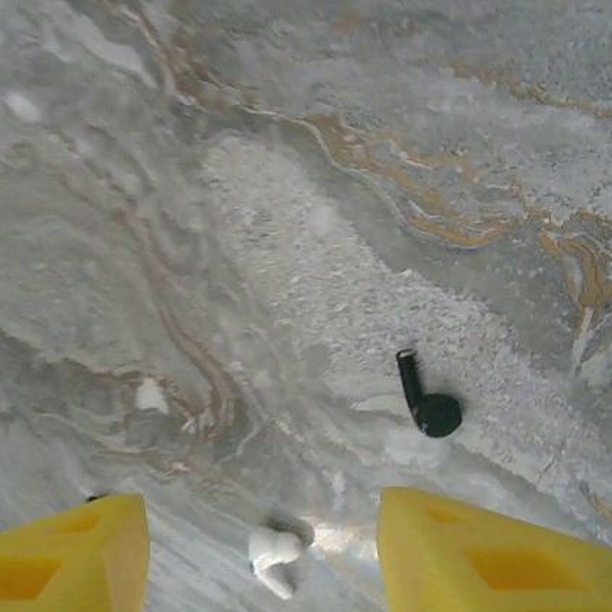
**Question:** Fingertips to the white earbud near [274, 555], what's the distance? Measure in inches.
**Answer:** About 6.4 inches

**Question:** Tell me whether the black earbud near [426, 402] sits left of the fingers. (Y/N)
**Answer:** N

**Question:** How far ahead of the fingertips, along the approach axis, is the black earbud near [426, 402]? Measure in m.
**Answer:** About 0.096 meters

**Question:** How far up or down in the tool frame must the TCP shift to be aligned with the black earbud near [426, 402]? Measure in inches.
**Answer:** Down: 1.8 inches

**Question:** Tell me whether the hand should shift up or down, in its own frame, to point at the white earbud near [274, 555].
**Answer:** Down

